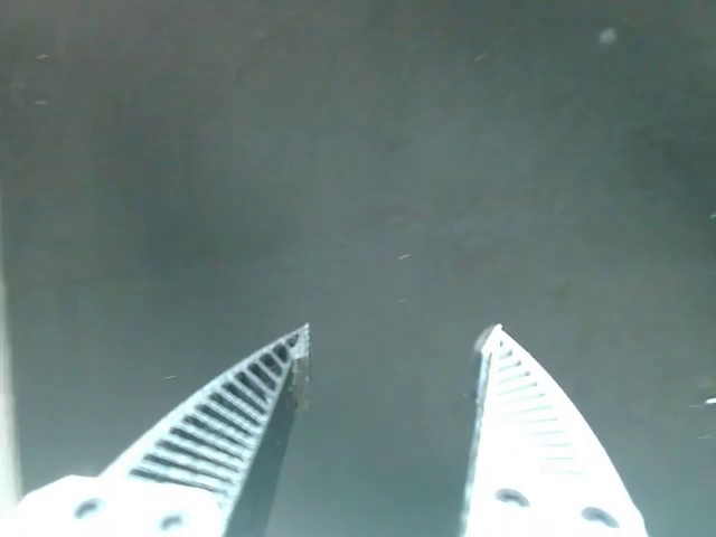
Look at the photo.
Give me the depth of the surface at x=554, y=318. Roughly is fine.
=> roughly 31 centimetres
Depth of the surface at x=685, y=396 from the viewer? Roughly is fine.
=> roughly 28 centimetres
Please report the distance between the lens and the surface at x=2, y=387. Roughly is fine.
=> roughly 45 centimetres
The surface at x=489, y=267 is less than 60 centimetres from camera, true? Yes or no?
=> yes
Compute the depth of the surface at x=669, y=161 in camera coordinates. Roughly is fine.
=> roughly 29 centimetres
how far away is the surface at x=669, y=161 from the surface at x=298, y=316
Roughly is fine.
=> roughly 25 centimetres
